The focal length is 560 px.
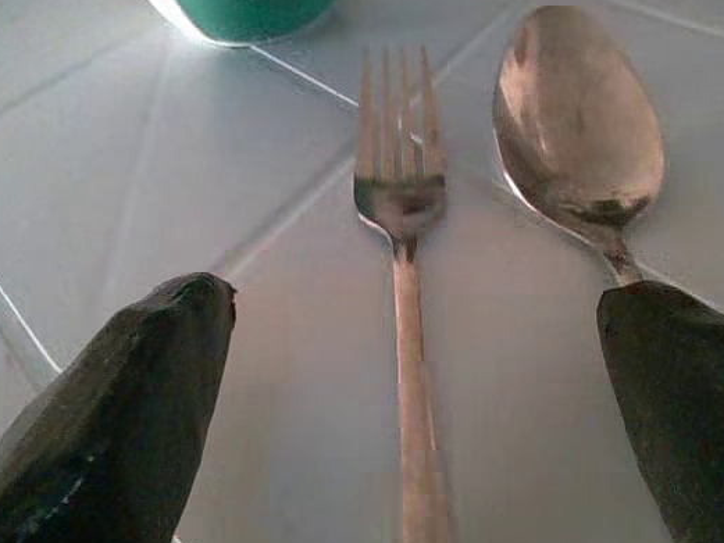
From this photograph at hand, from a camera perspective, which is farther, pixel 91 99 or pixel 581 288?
pixel 91 99

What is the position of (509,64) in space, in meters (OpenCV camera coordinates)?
(0.038, -0.054, 0.144)

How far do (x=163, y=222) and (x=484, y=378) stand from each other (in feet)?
0.287

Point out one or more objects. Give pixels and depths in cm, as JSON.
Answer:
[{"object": "fork", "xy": [398, 203], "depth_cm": 13.9}, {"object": "spoon", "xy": [578, 120], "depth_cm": 13.2}]

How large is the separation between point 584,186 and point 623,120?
21 mm

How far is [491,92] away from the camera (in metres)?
0.168

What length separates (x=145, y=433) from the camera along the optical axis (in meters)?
0.066

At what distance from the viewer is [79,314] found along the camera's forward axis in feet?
0.409

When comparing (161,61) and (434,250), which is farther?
(161,61)

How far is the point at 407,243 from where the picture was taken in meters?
0.131

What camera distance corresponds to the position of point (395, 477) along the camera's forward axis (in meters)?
0.098

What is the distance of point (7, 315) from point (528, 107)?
0.131m

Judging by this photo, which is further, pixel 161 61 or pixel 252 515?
pixel 161 61

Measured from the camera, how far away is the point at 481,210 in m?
0.137

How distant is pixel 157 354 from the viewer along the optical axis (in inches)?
2.78

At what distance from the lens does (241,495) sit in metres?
0.097

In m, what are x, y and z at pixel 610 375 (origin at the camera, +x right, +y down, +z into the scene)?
(0.043, 0.018, 0.097)

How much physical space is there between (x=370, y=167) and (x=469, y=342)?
0.058 meters
